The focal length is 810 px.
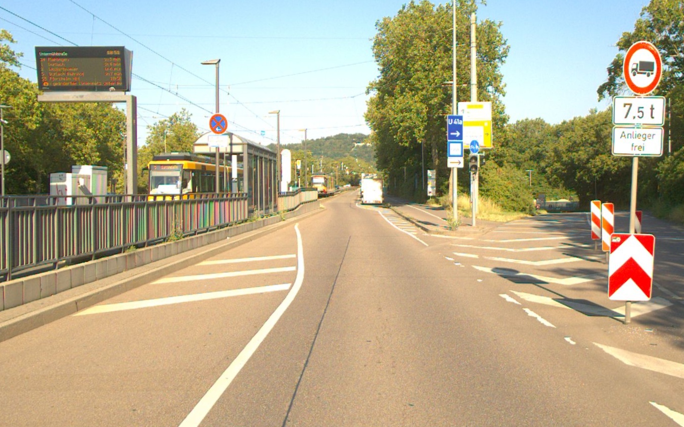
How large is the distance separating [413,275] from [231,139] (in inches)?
522

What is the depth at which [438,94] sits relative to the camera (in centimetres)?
5970

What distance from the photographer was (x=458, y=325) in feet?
32.7

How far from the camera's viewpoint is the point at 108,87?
49.3 ft

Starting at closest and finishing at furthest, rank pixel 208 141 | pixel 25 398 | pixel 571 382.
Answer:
1. pixel 25 398
2. pixel 571 382
3. pixel 208 141

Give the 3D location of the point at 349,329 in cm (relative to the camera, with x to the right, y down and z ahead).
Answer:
(9, 131, 964)

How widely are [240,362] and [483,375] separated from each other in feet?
7.54

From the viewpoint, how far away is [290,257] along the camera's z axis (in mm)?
20265

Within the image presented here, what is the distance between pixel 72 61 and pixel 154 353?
27.6 ft

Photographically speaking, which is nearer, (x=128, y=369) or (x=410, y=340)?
(x=128, y=369)

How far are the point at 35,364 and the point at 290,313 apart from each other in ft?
12.7

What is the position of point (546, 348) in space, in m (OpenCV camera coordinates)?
(2.14, 1.35, 8.38)

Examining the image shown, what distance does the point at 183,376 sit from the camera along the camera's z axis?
7.14 metres

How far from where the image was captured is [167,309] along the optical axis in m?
11.3

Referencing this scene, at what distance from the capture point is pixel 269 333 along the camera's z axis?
9462 millimetres

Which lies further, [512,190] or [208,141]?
[512,190]

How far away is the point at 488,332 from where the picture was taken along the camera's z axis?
30.9 feet

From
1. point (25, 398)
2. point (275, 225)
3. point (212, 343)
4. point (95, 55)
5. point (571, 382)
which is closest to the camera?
point (25, 398)

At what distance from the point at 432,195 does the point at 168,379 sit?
67627 mm

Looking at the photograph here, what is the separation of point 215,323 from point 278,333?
104 centimetres

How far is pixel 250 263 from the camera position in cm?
1852

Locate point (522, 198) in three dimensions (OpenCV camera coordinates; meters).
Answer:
(17.20, -1.34, 76.29)
